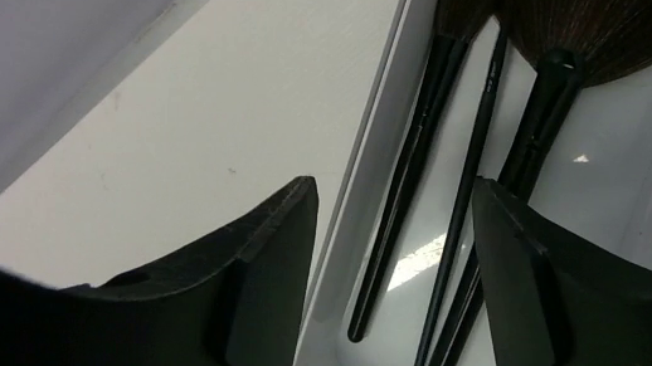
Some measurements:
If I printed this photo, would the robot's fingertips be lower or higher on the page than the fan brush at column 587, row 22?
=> Lower
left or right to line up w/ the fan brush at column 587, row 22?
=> right
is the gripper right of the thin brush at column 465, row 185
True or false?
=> False
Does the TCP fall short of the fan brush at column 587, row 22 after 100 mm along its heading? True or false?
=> False
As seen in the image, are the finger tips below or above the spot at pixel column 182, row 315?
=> Above
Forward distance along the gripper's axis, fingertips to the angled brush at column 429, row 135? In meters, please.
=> 0.052
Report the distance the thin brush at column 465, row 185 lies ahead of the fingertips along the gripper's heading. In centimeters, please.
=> 3.4
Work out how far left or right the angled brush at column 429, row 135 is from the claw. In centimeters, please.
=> right: 1.5
